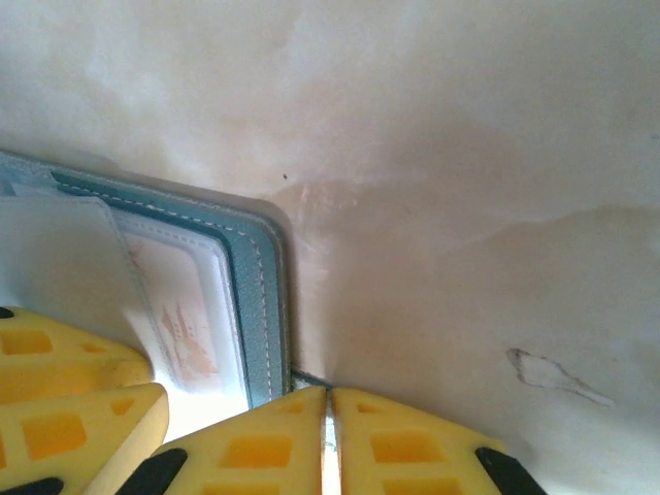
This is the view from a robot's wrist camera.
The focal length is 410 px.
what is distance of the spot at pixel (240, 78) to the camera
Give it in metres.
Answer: 0.061 meters
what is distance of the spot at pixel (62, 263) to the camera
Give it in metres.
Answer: 0.104 meters
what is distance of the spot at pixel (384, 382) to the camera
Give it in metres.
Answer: 0.083 meters
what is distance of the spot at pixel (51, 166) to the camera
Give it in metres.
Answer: 0.091 meters
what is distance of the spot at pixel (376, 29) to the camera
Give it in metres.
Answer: 0.049 meters
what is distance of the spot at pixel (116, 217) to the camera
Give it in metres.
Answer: 0.087 meters
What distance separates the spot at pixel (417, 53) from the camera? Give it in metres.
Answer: 0.049 meters
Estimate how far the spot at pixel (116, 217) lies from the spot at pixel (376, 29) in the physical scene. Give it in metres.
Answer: 0.067 meters
